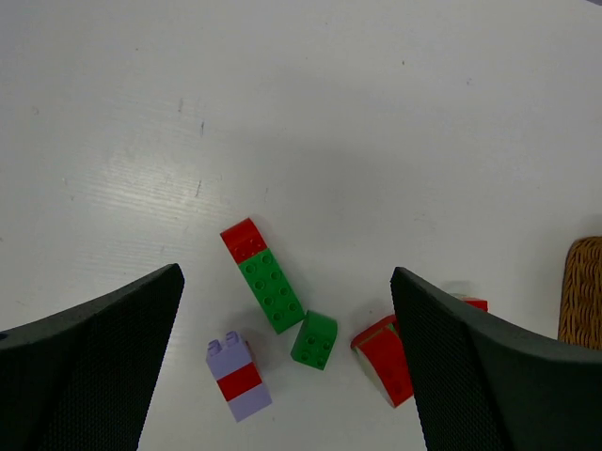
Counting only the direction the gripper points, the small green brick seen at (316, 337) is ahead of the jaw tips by 2.3 inches.
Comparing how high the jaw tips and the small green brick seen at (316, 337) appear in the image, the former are higher.
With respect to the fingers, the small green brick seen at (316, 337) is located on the right.
